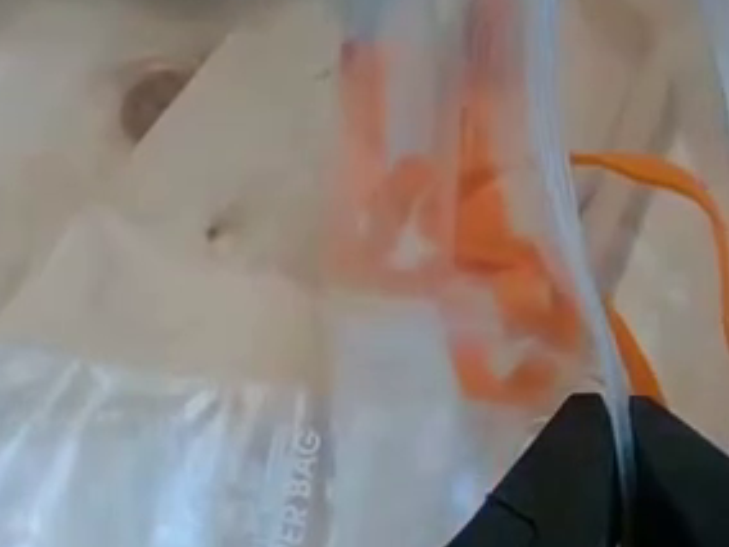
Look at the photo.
Operator: What is the true 3D distance from the point at (427, 234) to the point at (383, 68) in inches?
Robot: 2.3
Operator: Would you say the point at (55, 494) lies more than 3.3 inches from where the camera is? True or false?
Robot: true
Operator: the depth at the point at (109, 453) in inches?
Robot: 7.8
Operator: At what distance from the camera does the point at (222, 255) appear in inches?
Robot: 8.8
Operator: Can you tell how far the point at (383, 68) is from the camera in inches?
Robot: 10.0
Operator: How far from the camera would you say the point at (612, 322) is in inches?
Robot: 9.0
Operator: Is the point at (427, 234) nearer than 7 inches to the camera or not? True or false?
Robot: false
